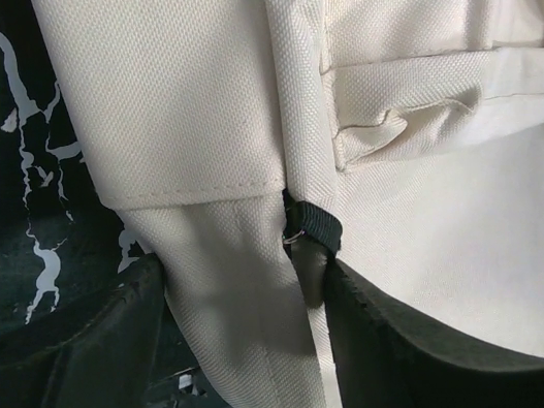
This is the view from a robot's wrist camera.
**Question:** In three-dimensional space, how far apart are the point at [37, 135] and the point at [174, 371]?
A: 9 in
B: 4 in
C: 6 in
**Answer:** C

**Question:** What's farther from the viewpoint: the point at [366, 129] or the point at [188, 305]?
A: the point at [188, 305]
B: the point at [366, 129]
**Answer:** B

**Question:** The point at [92, 206] or the point at [37, 135]: which one is nearer the camera?
A: the point at [37, 135]
B: the point at [92, 206]
**Answer:** A

**Question:** The point at [10, 318] or the point at [126, 164]: which one is farther away from the camera?
A: the point at [10, 318]
B: the point at [126, 164]
**Answer:** A

**Question:** i need the depth for the point at [174, 371]
A: 9 in
B: 5 in
C: 17 in
D: 3 in
**Answer:** A

